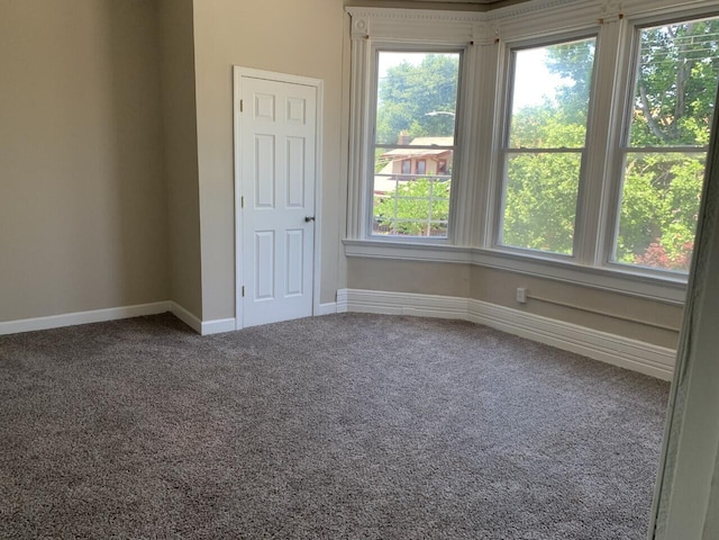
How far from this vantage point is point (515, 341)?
4.13 metres

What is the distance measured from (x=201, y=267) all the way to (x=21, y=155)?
154 centimetres

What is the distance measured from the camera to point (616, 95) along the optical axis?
141 inches

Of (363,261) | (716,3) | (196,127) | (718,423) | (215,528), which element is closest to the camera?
(718,423)

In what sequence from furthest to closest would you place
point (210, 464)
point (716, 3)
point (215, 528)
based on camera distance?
point (716, 3) > point (210, 464) > point (215, 528)

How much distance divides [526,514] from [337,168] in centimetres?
329

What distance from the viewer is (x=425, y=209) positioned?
15.3ft

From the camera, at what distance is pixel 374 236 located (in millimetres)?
4766

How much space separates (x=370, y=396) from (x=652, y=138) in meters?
2.56

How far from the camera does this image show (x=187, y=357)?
3586 millimetres

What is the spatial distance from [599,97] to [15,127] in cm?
426

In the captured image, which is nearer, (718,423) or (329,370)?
(718,423)

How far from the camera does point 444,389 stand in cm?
316

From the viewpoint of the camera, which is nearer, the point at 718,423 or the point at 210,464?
the point at 718,423

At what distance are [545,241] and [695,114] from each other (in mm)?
1321

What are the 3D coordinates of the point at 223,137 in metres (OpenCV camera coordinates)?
(-1.05, -1.01, 3.93)

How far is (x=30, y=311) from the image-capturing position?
4035 mm

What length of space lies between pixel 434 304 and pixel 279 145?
198 centimetres

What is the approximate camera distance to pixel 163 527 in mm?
1882

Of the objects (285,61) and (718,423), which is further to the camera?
(285,61)

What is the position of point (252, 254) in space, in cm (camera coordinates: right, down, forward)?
(-89, -13, 423)

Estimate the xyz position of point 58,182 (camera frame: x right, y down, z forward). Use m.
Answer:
(-2.35, -0.68, 4.01)

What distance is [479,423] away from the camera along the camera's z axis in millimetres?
2746
